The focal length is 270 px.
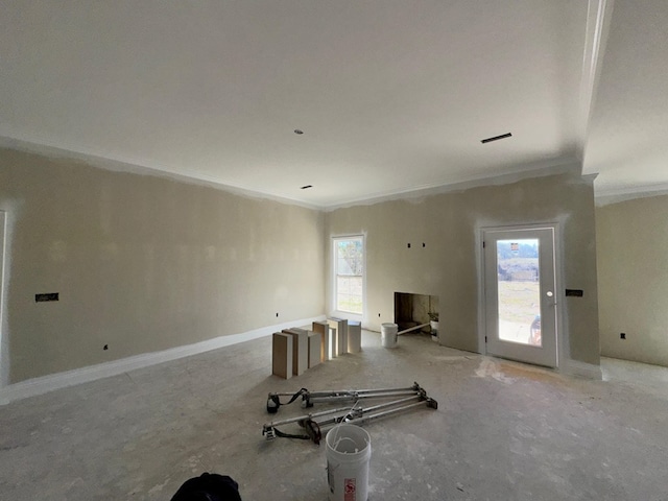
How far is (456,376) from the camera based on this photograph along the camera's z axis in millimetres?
3486

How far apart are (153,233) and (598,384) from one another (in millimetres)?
6202

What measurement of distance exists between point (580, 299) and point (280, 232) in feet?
16.5

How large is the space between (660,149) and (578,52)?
211cm

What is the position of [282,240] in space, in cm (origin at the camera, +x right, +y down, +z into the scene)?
(-111, -21, 579)

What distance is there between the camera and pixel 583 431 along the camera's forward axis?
2.36m

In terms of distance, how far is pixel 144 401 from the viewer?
288 cm

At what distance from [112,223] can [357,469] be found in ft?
13.4

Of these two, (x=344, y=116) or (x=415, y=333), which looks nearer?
(x=344, y=116)

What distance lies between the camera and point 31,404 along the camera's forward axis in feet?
9.20

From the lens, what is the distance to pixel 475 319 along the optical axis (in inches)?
172

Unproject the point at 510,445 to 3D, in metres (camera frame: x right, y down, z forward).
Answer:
(1.45, 1.59, 2.20)

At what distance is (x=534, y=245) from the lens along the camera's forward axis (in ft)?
12.7

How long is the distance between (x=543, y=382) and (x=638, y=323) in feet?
7.37

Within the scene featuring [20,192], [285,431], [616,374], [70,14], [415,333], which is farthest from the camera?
[415,333]

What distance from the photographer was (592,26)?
59.5 inches

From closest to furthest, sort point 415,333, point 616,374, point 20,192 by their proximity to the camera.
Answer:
point 20,192 < point 616,374 < point 415,333

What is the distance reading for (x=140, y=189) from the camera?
3.86 metres

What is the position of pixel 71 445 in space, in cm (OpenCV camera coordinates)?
(-215, 159, 220)

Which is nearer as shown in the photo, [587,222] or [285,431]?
[285,431]

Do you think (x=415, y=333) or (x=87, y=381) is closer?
(x=87, y=381)

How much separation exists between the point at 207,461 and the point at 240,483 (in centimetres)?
38

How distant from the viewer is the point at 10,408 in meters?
2.73
